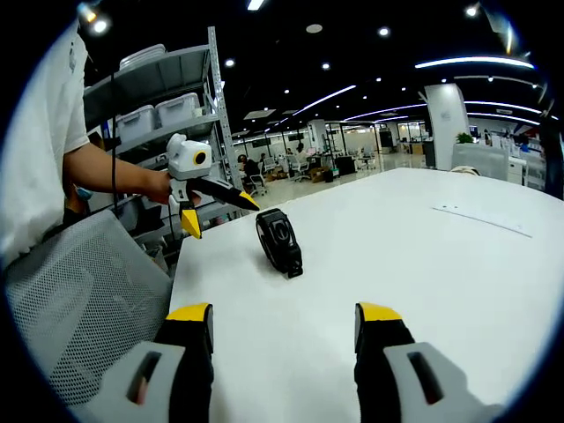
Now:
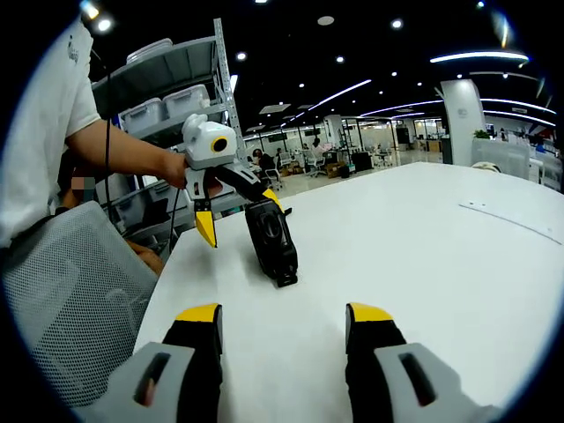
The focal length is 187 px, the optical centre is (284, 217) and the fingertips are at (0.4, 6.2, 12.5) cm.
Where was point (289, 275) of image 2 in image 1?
[297, 267]
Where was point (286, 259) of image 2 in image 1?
[293, 256]
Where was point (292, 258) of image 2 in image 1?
[297, 255]
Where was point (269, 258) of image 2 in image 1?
[280, 256]
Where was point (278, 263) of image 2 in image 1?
[287, 259]
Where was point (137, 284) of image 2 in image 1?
[154, 288]
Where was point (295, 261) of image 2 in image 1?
[300, 257]
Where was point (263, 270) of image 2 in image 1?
[275, 266]
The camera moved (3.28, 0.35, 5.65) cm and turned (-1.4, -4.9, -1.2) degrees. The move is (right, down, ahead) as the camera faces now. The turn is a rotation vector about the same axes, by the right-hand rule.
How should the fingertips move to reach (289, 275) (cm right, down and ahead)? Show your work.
In image 1: (297, 267)
Lens distortion: small
Corrected for the turn = (297, 267) rotated by (1.4, 4.9, 1.2) degrees = (312, 263)
Parallax in x = 312 - 289 = 23 px
Pixels from centre = 312 - 284 = 28 px
Depth = (focal length · move right - pixels from centre · move ahead) / parallax = (187 · 3.28 - 28 · 5.65) / 23 = (613.36 - 158.2) / 23 = 455.16 / 23 = 19.8 cm
Right of the camera ≈ 0.6 cm
Down from the camera ≈ 6.3 cm
From the fingertips = (right, down, depth) - fingertips = (0.6, 6.3, 19.8) - (0.4, 6.2, 12.5) = (0.2, 0.1, 7.3) cm
Is that point where the fingertips would close? no
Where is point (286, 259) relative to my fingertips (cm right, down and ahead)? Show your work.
In image 1: (293, 256)
Lens distortion: small
Corrected for the turn = (293, 256) rotated by (1.4, 4.9, 1.2) degrees = (308, 252)
Parallax in x = 308 - 286 = 22 px
Pixels from centre = 308 - 284 = 24 px
Depth = (focal length · move right - pixels from centre · move ahead) / parallax = (187 · 3.28 - 24 · 5.65) / 22 = (613.36 - 135.6) / 22 = 477.76 / 22 = 21.7 cm
Right of the camera = (x - centre x) · depth / focal length = (286 - 284) · 21.7 / 187 = 0.2 cm
Down from the camera = (y - centre y) · depth / focal length = (259 - 217) · 21.7 / 187 = 4.9 cm
From the fingertips = (right, down, depth) - fingertips = (0.2, 4.9, 21.7) - (0.4, 6.2, 12.5) = (-0.2, -1.3, 9.2) cm
Is that point where the fingertips would close? no
